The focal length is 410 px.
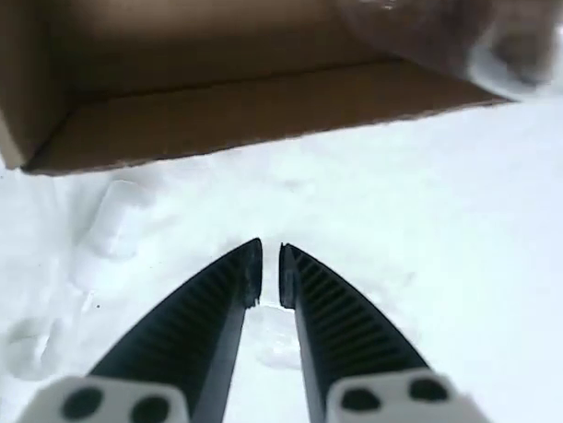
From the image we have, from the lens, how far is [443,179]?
7.51 inches

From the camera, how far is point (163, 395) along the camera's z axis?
75mm

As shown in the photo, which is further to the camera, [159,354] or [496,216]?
[496,216]

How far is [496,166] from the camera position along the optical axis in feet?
0.632

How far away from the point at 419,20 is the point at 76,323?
190 millimetres

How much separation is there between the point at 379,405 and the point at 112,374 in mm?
51

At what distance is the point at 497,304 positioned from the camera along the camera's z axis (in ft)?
0.778

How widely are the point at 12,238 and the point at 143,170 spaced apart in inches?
2.24

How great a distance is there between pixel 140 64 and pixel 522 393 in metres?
0.316

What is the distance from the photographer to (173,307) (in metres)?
0.105

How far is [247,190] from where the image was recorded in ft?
0.576

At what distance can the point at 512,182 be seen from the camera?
19.9 centimetres

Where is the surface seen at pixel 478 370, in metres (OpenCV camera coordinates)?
(0.127, 0.102, 0.264)

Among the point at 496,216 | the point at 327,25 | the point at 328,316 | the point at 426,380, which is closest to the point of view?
the point at 426,380

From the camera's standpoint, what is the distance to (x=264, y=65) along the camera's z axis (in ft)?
0.504

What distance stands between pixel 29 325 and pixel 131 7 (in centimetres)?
13.8

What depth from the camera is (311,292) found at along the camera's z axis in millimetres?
115

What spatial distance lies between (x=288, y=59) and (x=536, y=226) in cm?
15.8

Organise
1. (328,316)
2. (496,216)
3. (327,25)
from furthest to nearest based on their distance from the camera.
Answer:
(496,216)
(327,25)
(328,316)

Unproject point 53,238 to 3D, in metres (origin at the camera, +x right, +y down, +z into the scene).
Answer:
(-0.090, 0.011, 0.168)

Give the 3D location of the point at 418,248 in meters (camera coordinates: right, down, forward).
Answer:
(0.069, 0.019, 0.207)

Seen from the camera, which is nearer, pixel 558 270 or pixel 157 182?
pixel 157 182

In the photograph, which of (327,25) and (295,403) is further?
(295,403)
